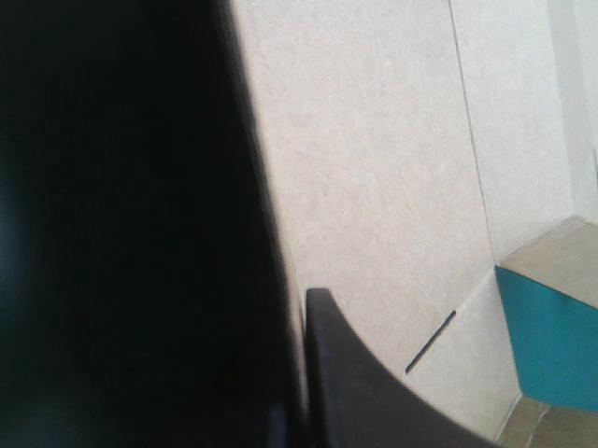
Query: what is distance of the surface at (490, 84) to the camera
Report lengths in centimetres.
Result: 31.3
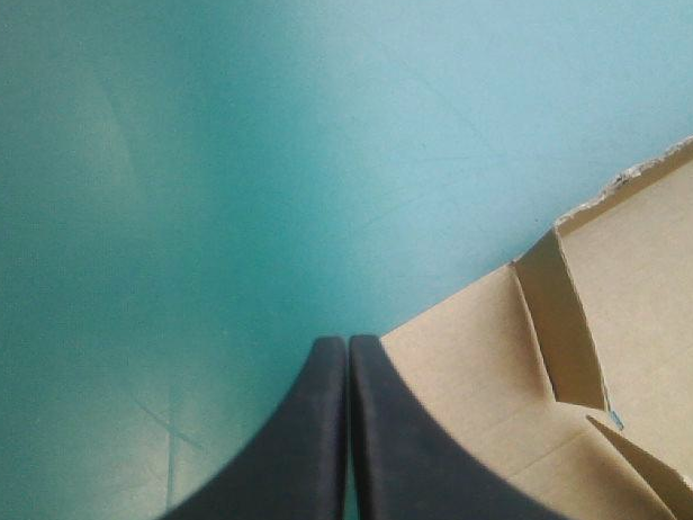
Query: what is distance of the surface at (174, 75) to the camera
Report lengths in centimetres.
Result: 41.2
